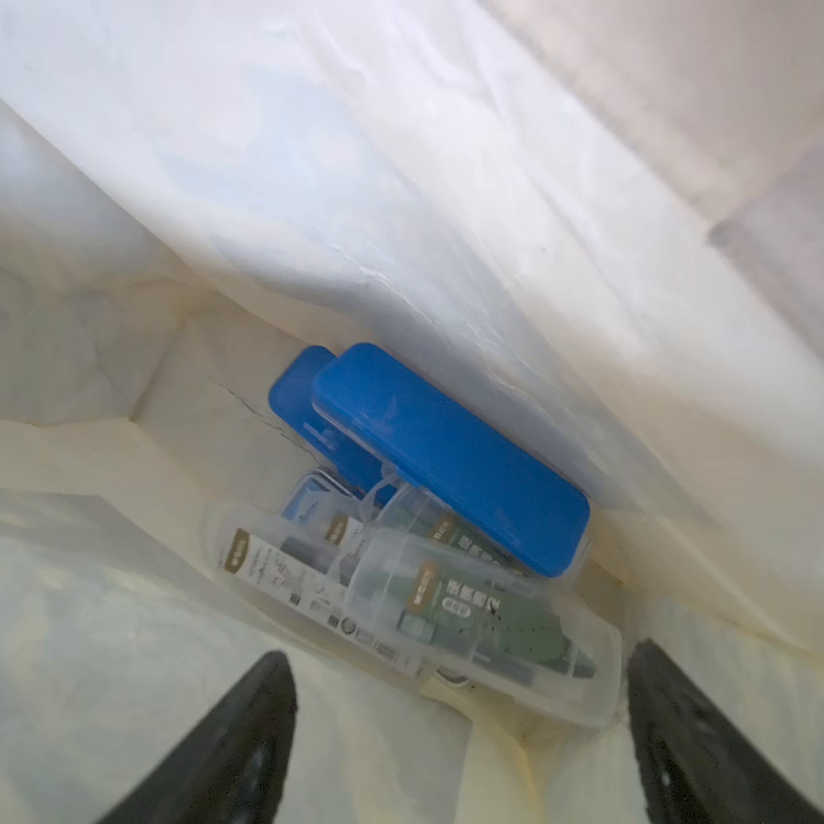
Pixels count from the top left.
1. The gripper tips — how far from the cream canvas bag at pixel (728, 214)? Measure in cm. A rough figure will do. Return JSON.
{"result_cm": 9}
